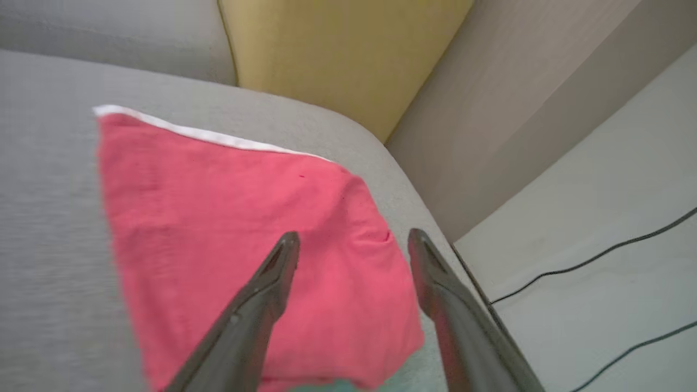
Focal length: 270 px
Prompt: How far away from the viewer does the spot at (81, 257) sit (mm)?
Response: Approximately 133 mm

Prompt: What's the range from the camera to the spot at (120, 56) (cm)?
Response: Approximately 34.0 cm

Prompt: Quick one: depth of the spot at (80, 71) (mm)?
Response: Approximately 222 mm

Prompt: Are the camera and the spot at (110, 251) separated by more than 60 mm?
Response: Yes

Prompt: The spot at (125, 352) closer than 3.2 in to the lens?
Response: No

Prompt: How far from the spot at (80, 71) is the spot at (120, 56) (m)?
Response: Approximately 0.160 m

